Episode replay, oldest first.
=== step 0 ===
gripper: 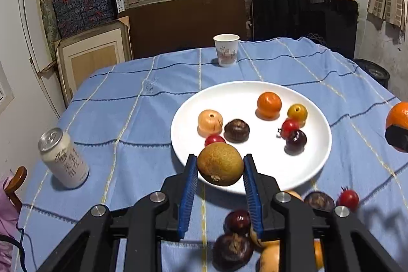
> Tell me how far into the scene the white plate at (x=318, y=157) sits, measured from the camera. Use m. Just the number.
0.251
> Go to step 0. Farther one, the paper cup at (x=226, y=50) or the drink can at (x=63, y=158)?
paper cup
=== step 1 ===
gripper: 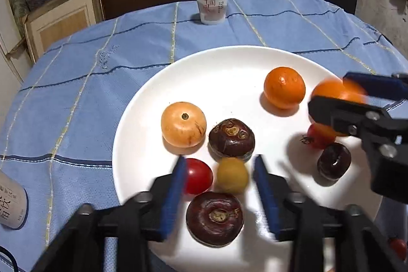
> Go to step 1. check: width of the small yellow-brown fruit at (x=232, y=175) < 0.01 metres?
No
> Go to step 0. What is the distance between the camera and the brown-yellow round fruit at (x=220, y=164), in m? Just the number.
0.109
